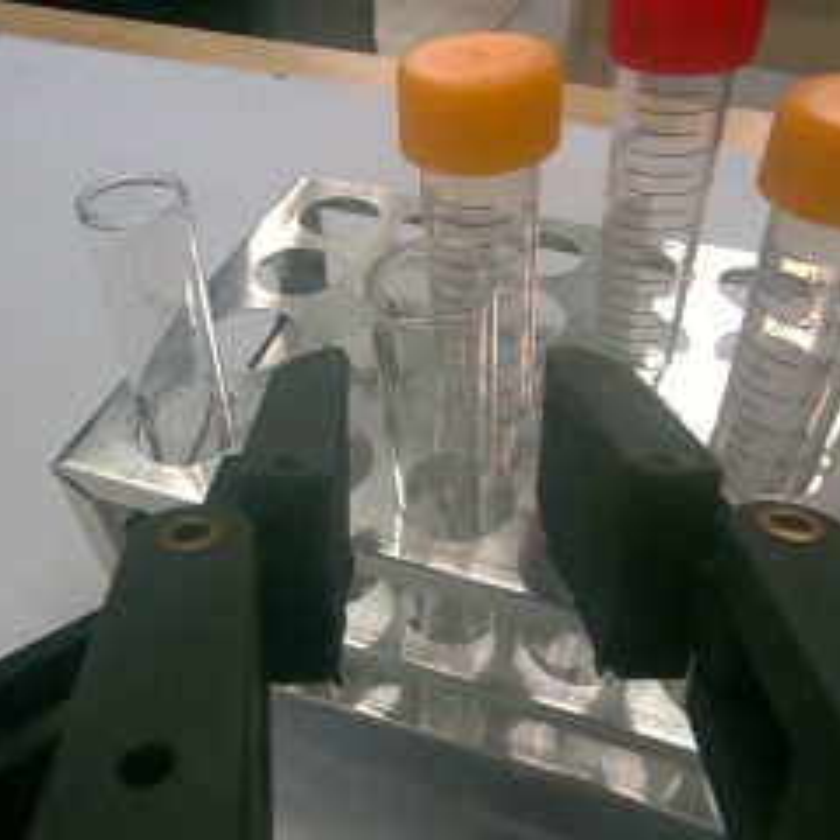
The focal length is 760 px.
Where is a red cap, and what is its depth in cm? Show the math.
Location: (673, 36)
Opposite edges: (610, 36), (757, 36)
Span in pixels = 757 - 610 = 147 px
Real span ≈ 1.9 cm
Depth = focal length × real span / span in pixels = 760 × 1.9 / 147 = 9.8 cm
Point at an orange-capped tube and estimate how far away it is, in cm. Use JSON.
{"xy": [477, 78], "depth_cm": 8.8}
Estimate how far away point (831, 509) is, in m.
0.115
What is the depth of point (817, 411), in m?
0.107
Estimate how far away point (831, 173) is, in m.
0.083
